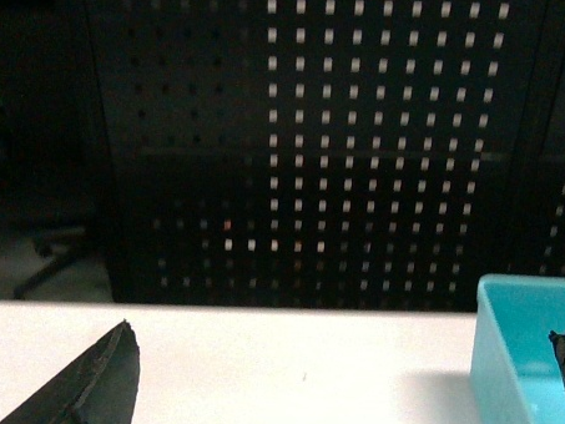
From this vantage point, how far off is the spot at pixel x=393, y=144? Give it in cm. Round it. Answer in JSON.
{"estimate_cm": 73}
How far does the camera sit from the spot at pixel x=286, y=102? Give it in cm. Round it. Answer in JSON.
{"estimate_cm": 71}
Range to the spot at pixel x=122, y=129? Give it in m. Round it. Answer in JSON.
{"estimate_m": 0.74}
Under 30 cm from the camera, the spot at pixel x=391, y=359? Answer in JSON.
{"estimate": false}
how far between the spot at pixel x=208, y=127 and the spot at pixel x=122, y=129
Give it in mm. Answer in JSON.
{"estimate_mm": 125}
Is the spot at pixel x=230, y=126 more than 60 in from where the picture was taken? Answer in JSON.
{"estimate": false}
